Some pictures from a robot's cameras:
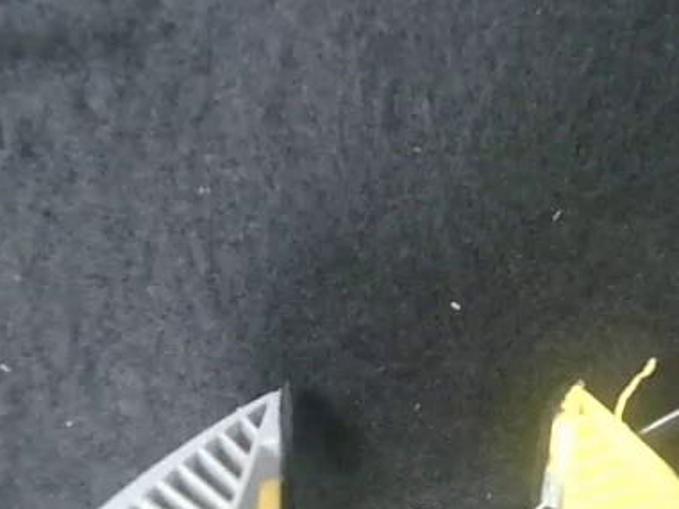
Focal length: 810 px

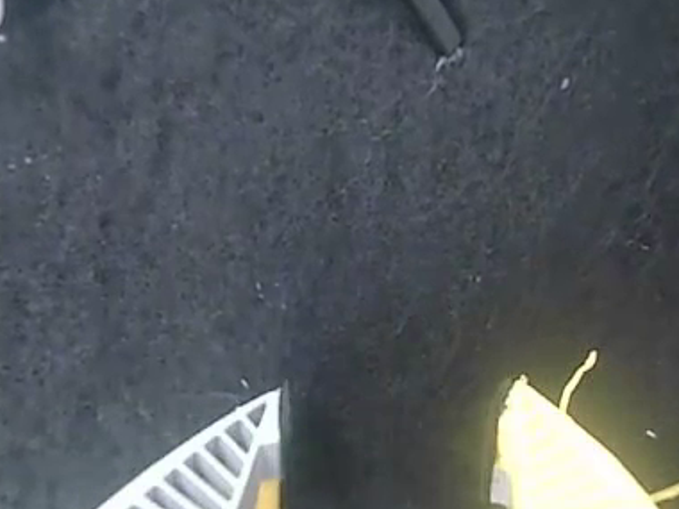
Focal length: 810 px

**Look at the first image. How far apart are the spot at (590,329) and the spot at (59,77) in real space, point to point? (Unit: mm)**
86 mm

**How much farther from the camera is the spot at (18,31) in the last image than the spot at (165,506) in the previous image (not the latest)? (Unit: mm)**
32 mm

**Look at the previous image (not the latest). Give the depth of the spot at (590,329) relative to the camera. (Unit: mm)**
122 mm

